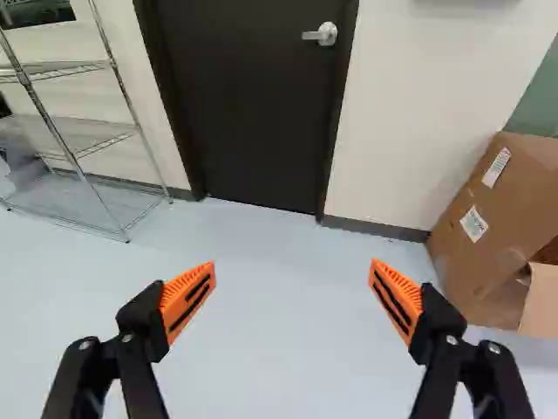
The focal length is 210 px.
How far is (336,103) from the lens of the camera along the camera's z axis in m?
0.959

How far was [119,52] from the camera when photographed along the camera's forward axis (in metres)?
1.054

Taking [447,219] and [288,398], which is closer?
[288,398]

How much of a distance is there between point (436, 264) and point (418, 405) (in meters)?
1.332

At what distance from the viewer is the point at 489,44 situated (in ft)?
2.407

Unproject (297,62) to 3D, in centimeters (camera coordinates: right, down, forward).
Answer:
(5.0, -70.4, 94.1)

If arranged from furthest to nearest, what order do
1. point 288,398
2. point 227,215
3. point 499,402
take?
point 227,215
point 288,398
point 499,402

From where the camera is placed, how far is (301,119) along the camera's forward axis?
1.089m

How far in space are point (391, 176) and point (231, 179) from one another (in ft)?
3.270

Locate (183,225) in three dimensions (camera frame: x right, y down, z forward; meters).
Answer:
(-0.664, 0.051, 1.338)

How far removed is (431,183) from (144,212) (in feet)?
5.729

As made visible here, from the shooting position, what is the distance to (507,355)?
0.093 meters

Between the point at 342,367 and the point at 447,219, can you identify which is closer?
the point at 342,367

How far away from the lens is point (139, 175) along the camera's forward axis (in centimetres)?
153.3

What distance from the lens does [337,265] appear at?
1.142 metres

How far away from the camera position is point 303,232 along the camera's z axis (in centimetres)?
133.2

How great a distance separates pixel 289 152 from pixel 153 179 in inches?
41.32

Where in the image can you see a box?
[489,253]
